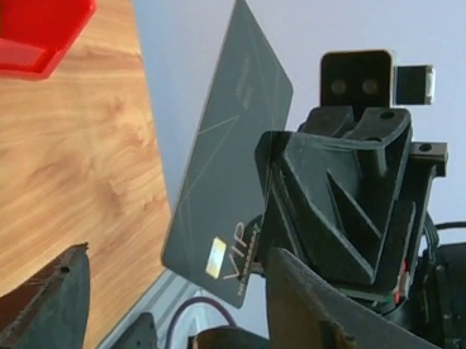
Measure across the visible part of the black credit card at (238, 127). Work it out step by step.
True size ≈ 8.3 cm
Edges: (201, 286), (261, 33)
Apparent size = sqrt((261 - 201)^2 + (286 - 33)^2) = 260 px
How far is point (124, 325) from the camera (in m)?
0.543
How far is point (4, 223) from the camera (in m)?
0.382
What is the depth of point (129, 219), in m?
0.591
